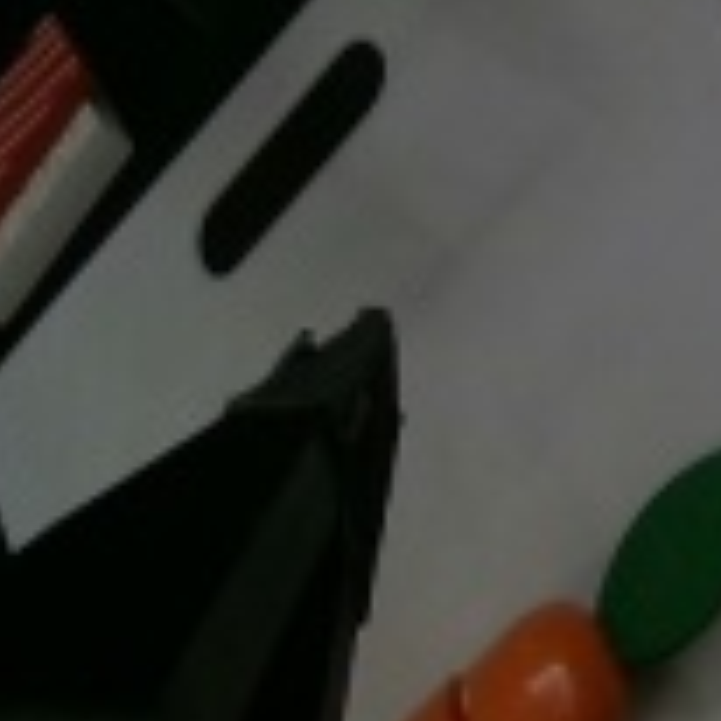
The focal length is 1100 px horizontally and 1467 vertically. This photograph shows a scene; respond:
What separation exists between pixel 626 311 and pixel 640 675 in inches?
3.07

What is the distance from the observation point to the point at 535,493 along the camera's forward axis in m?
0.325

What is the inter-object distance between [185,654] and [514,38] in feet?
0.973

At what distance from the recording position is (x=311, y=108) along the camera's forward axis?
387 mm

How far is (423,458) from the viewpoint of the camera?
34.5 cm

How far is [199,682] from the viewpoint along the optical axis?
0.273 ft

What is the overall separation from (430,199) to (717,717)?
0.491ft

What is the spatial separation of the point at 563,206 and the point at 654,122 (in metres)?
0.034

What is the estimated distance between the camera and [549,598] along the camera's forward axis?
318 mm

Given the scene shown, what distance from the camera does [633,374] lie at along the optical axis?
1.038 feet

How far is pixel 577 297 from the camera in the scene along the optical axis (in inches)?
12.93

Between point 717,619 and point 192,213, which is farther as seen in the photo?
point 192,213

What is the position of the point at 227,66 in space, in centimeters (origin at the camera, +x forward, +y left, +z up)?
(41.0, 4.8, 8.1)

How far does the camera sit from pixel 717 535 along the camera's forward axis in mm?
280

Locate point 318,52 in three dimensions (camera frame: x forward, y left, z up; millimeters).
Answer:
(389, 15, 81)

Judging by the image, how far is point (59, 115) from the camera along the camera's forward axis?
0.410 metres

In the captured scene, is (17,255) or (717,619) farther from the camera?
(17,255)

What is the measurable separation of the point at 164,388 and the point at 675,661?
18.9 centimetres

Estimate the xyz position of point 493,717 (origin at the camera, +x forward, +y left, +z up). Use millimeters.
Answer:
(289, -35, -69)

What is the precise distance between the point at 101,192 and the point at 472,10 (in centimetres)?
15.0
